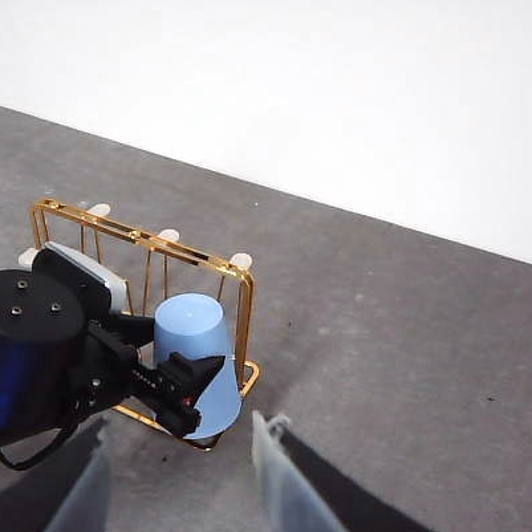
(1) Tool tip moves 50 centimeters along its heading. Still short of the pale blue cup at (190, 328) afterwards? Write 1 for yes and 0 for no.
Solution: 0
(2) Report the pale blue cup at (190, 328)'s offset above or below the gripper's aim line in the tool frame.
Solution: down by 10.5 centimeters
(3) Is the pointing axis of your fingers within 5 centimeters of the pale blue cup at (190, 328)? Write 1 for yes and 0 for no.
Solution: 0
